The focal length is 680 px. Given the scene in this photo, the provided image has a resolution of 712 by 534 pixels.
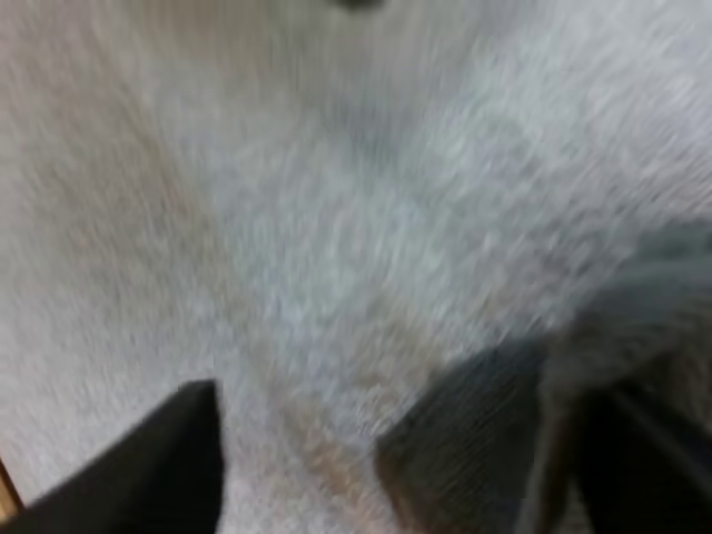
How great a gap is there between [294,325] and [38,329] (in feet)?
0.325

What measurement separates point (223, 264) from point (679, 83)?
6.70 inches

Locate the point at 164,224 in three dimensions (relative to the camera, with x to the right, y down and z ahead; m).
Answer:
(-0.075, -0.020, 0.255)

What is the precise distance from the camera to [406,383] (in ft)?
0.769

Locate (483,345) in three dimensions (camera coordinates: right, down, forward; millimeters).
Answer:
(41, 23, 232)

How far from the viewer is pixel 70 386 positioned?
0.833 feet

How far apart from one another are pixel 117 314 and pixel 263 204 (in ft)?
0.225

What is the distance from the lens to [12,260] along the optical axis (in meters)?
0.263

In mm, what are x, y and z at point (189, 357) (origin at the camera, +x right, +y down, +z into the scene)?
(-64, 29, 248)

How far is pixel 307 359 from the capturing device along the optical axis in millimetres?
241

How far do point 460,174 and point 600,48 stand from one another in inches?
2.51

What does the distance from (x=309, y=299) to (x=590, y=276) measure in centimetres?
9.7

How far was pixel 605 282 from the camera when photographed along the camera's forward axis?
22.7 centimetres

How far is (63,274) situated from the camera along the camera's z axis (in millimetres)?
259

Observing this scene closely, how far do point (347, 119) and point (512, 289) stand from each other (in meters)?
0.085

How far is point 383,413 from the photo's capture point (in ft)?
0.771

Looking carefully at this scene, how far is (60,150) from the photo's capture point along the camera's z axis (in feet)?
0.868

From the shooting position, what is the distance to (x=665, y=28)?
0.762 ft
